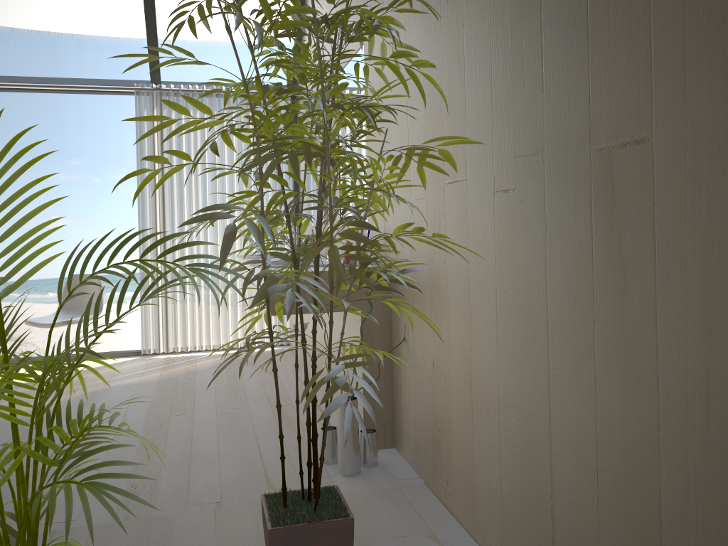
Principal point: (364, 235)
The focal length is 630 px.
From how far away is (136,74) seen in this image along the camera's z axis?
48.0 feet

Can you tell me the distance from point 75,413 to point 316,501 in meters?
2.36

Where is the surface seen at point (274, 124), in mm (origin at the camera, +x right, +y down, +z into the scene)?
(-192, -239, 1353)

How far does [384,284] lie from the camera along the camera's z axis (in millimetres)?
1678

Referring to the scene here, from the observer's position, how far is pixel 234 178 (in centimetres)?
497

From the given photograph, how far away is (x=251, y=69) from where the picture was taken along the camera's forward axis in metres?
15.1

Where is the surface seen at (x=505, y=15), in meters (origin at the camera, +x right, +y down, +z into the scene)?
(0.36, -0.57, 1.63)

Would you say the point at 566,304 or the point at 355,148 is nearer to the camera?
the point at 566,304

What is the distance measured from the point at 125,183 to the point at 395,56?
569 inches

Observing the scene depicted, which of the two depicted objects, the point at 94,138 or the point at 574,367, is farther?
the point at 94,138

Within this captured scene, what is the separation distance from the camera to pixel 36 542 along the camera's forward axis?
1.33 metres

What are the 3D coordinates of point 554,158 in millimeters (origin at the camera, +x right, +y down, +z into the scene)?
(428, -172, 1416)

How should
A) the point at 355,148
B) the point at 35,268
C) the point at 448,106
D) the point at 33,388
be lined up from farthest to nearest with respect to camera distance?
the point at 355,148 > the point at 448,106 > the point at 35,268 > the point at 33,388

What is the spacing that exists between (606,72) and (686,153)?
276mm

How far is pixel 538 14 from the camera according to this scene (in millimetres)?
1465

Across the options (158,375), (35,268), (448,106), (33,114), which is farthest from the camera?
(33,114)

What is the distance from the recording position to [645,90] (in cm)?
112

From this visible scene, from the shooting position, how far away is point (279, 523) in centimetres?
146

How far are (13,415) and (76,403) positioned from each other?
2.50 meters

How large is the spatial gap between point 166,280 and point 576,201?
0.87m

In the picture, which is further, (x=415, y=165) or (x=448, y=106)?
(x=415, y=165)

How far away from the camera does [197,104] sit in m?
1.40

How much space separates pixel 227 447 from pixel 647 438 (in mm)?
2052
